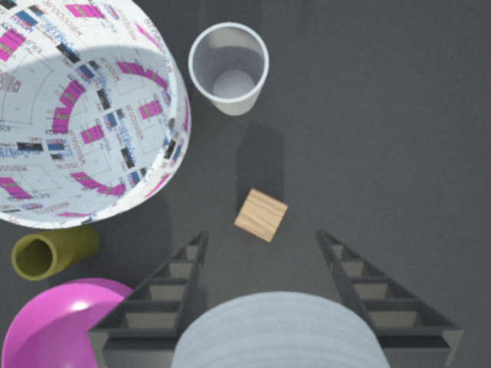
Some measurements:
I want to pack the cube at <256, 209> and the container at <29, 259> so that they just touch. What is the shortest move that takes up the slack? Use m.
0.139 meters

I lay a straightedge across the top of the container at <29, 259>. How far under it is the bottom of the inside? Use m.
0.061 meters

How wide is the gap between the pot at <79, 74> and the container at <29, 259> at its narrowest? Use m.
0.021 meters

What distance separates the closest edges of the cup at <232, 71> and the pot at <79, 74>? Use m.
0.007 meters

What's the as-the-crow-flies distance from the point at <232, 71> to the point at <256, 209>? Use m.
0.137 meters

